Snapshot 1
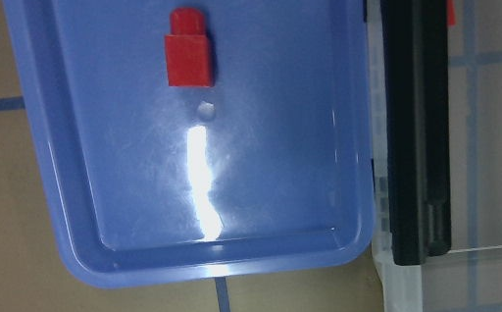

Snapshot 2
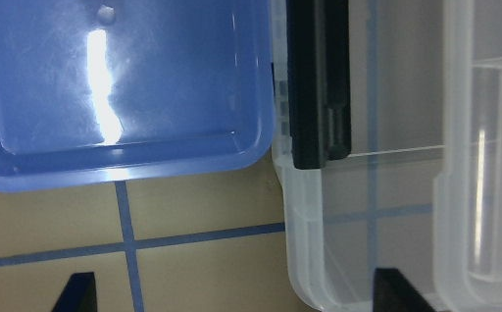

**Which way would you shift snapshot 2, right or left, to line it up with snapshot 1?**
Right

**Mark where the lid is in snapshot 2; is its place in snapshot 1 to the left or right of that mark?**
Right

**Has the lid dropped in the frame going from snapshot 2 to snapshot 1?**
Yes

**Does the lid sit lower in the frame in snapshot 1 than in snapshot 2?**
Yes

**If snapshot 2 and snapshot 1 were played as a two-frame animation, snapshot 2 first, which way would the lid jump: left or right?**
Right

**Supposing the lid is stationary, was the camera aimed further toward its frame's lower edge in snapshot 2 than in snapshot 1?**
Yes

